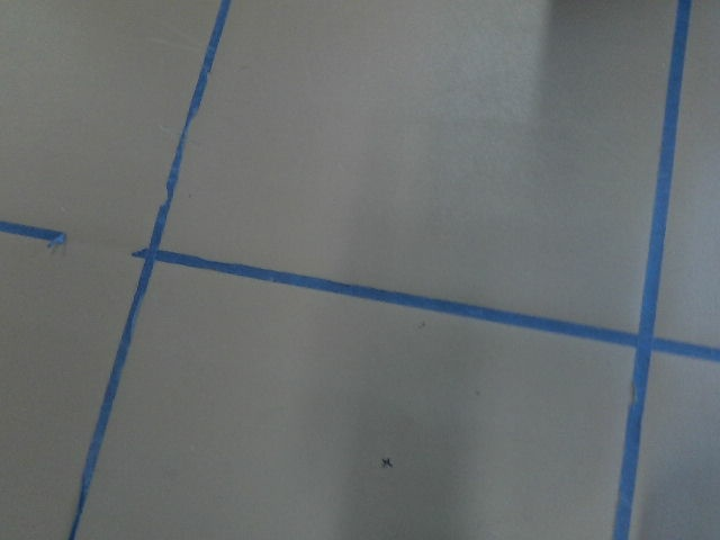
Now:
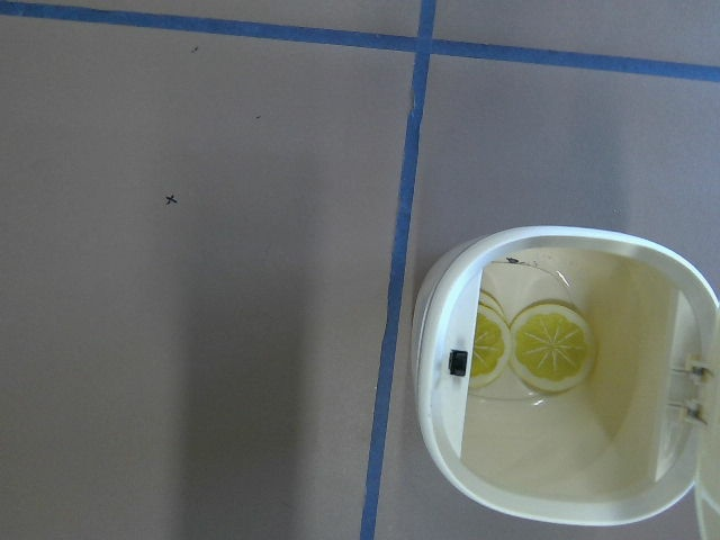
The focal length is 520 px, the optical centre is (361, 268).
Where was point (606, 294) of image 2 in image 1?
out of view
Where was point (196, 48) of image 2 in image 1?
[423, 324]
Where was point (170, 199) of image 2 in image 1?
[386, 462]
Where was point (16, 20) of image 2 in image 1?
[267, 284]
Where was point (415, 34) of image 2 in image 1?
[637, 330]
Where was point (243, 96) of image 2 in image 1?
[464, 372]
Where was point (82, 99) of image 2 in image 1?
[316, 359]
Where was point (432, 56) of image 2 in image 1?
[654, 353]
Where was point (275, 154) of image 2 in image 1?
[492, 432]
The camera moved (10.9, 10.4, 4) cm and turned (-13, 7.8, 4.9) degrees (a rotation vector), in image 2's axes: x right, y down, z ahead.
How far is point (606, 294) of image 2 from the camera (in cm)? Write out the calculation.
Match in image 1: out of view, so can't triangulate
Depth by eye ≈ 34.3 cm
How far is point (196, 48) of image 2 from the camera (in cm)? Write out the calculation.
Match in image 1: (423, 324)
Lens distortion: small
With the camera's turn undone = (423, 324) rotated by (13, -7.8, -4.9) degrees = (351, 203)
Disparity in x = 351 - 196 = 155 px
Pixels from centre = 351 - 361 = -10 px
Depth = (focal length * move right - pixels from centre * move ahead) / disparity = (520 * 10.9 - (-10) * 4) / 155 = (5668 - (-40)) / 155 = 5708 / 155 = 36.8 cm
